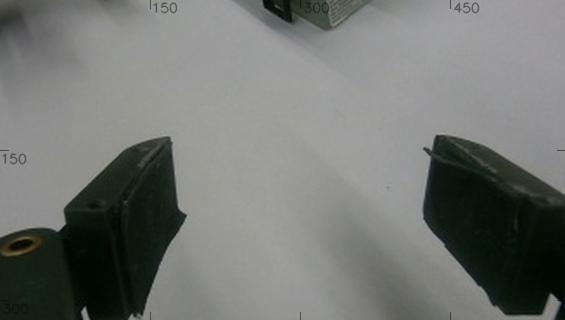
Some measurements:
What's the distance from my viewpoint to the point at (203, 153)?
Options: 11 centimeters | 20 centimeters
20 centimeters

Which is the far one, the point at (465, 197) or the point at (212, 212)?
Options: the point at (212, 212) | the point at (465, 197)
the point at (212, 212)

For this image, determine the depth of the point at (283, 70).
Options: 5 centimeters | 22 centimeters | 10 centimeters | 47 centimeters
22 centimeters

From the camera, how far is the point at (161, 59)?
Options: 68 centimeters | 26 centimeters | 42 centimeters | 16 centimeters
26 centimeters

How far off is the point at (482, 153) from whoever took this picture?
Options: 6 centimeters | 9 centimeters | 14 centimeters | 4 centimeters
9 centimeters

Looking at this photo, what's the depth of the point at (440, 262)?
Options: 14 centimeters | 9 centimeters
14 centimeters

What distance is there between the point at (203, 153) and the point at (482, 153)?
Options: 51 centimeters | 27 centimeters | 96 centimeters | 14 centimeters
14 centimeters

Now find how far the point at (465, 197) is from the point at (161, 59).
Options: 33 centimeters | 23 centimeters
23 centimeters

